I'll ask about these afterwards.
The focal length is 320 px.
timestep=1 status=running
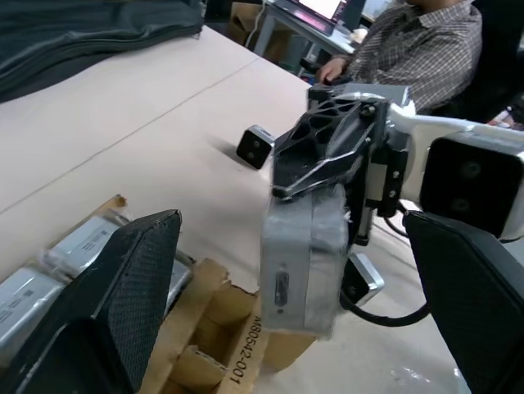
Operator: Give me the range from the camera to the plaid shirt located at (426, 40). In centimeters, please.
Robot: 95.9 centimetres
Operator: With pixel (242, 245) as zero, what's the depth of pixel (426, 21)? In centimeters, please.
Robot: 66.4 centimetres
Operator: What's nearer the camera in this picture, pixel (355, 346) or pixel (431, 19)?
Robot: pixel (355, 346)
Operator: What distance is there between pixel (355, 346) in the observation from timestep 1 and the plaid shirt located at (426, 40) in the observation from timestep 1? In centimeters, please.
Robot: 100.1 centimetres
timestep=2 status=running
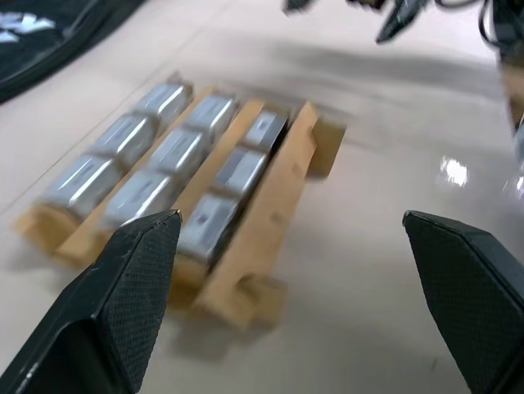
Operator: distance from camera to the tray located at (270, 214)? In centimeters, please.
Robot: 19.7 centimetres
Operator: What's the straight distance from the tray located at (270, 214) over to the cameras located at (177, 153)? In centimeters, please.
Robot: 7.3 centimetres
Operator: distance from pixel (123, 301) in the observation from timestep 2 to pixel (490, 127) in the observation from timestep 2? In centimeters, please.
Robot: 37.8 centimetres
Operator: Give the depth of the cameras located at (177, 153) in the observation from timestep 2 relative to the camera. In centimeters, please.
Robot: 21.0 centimetres
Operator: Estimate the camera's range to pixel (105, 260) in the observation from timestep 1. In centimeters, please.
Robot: 6.7 centimetres
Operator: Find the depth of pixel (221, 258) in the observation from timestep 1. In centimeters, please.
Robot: 26.8 centimetres
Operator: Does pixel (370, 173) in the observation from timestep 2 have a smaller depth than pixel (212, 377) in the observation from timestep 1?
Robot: no
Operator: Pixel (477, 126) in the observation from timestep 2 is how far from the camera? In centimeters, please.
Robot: 32.4 centimetres
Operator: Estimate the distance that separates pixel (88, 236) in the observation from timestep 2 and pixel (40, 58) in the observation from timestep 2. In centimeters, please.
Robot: 27.1 centimetres
